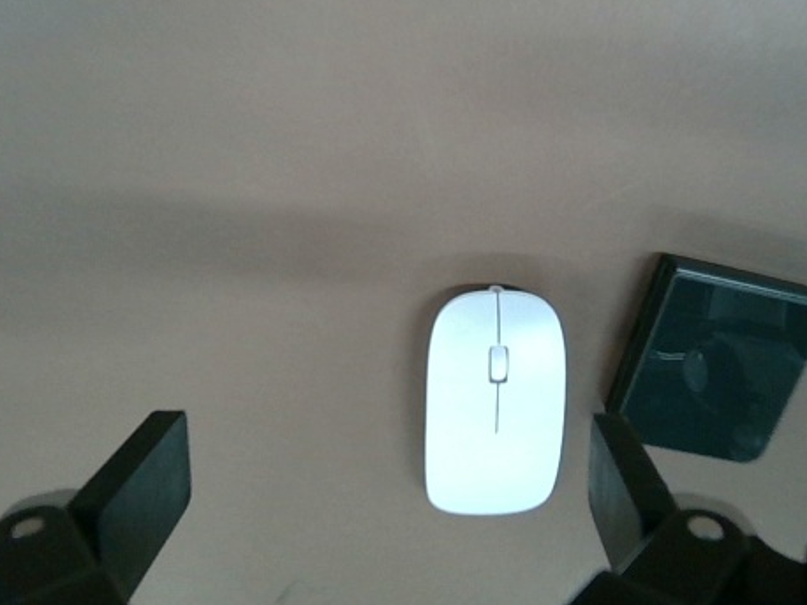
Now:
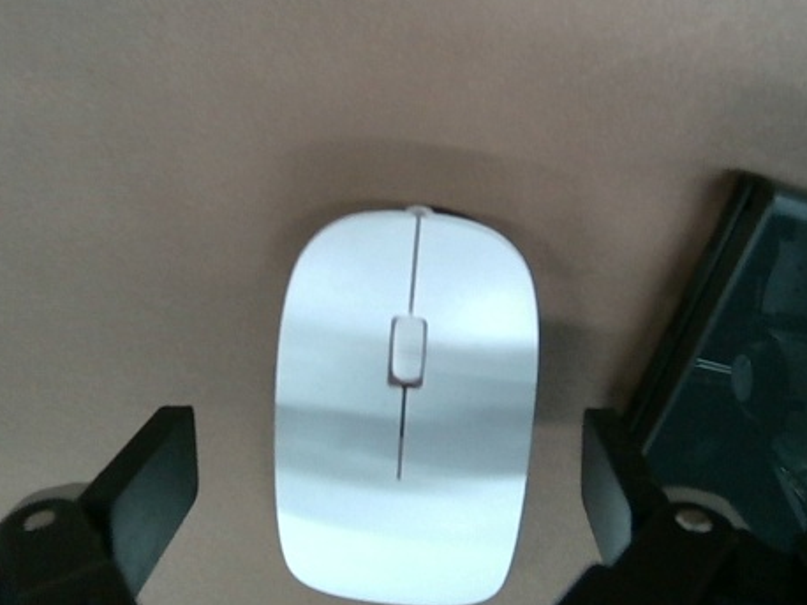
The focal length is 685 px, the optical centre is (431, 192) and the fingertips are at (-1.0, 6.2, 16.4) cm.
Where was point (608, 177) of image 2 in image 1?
[592, 261]
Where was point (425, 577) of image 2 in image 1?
[511, 489]
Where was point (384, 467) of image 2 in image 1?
[487, 427]
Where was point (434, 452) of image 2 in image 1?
[513, 417]
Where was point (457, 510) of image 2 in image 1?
[527, 449]
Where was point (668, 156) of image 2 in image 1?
[622, 248]
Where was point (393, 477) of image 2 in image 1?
[492, 432]
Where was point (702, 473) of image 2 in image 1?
[656, 416]
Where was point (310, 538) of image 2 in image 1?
[446, 471]
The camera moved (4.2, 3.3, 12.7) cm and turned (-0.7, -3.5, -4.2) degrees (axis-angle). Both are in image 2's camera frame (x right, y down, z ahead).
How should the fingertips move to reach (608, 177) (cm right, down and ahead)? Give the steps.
Match in image 1: (592, 261)
Lens distortion: small
Corrected for the turn = (592, 261) rotated by (0.7, 3.5, 4.2) degrees = (631, 267)
Disparity in y = 267 - 177 = 90 px
Pixels from centre = 267 - 192 = 75 px
Depth = (focal length × move down - pixels from centre × move ahead) / disparity = (685 × 3.3 - 75 × 12.7) / 90 = (2260.5 - 952.5) / 90 = 1308 / 90 = 14.5 cm
Right of the camera = (x - centre x) × depth / focal length = (608 - 431) × 14.5 / 685 = 3.7 cm
Down from the camera = (y - centre y) × depth / focal length = (177 - 192) × 14.5 / 685 = -0.3 cm
From the fingertips = (right, down, depth) - fingertips = (3.7, -0.3, 14.5) - (-1.0, 6.2, 16.4) = (4.7, -6.5, -1.9) cm
Between the fingers? no
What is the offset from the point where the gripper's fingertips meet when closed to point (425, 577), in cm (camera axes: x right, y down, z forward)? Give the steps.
Match in image 1: (511, 489)
Lens distortion: small
Corrected for the turn = (511, 489) rotated by (0.7, 3.5, 4.2) degrees = (531, 488)
Disparity in x = 531 - 425 = 106 px
Pixels from centre = 531 - 431 = 100 px
Depth = (focal length × move right - pixels from centre × move ahead) / disparity = (685 × 4.2 - 100 × 12.7) / 106 = (2877 - 1270) / 106 = 1607 / 106 = 15.2 cm
Right of the camera = (x - centre x) × depth / focal length = (425 - 431) × 15.2 / 685 = -0.1 cm
Down from the camera = (y - centre y) × depth / focal length = (577 - 192) × 15.2 / 685 = 8.5 cm
From the fingertips = (right, down, depth) - fingertips = (-0.1, 8.5, 15.2) - (-1.0, 6.2, 16.4) = (0.9, 2.3, -1.2) cm
Between the fingers? no
